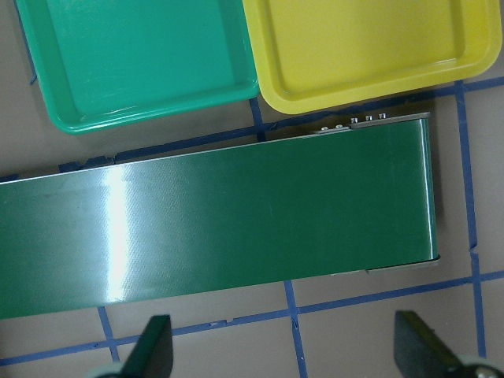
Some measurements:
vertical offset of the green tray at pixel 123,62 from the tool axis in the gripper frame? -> up by 17.4 cm
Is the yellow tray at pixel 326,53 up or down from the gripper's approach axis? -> up
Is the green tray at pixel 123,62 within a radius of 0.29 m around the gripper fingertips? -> no
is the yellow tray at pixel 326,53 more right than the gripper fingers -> yes
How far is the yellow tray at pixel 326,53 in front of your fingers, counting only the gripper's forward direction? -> approximately 28.2 cm
